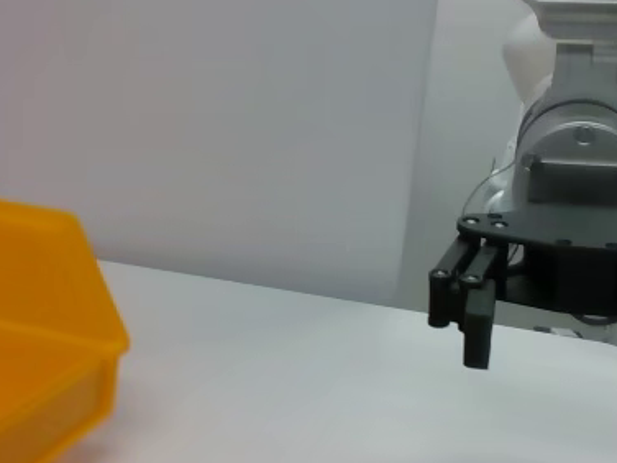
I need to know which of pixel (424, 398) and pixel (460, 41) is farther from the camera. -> pixel (460, 41)
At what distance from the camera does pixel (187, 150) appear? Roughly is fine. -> Roughly 0.89 metres.
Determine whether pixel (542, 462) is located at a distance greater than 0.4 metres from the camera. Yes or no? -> yes
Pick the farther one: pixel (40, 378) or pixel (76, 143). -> Pixel (76, 143) lies farther out.
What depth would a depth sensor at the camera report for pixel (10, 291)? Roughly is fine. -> About 0.51 metres from the camera.
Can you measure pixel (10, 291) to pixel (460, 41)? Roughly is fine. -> Somewhere around 2.22 metres.
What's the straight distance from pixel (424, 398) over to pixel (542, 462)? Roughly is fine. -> Roughly 0.10 metres.
